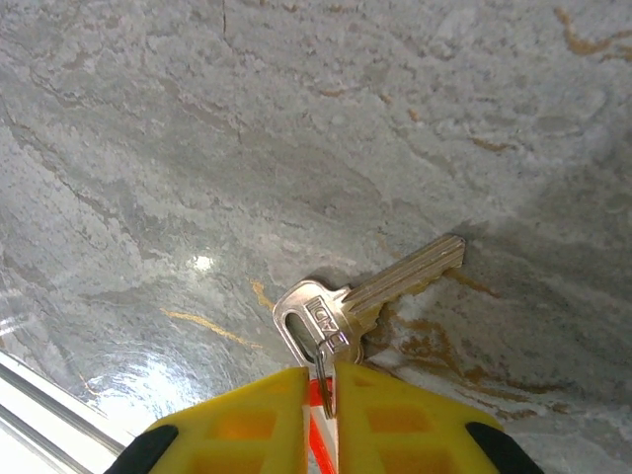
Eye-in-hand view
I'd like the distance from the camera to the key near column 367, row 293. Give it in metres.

0.090 m

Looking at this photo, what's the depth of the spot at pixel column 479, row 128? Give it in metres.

0.073 m

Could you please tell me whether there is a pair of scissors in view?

No, there isn't.

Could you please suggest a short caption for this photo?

Gripper over a key on a stone-look surface

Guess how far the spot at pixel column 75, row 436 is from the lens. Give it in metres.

0.179 m

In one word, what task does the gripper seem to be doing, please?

Grasping

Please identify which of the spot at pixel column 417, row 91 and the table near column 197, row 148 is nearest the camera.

the spot at pixel column 417, row 91

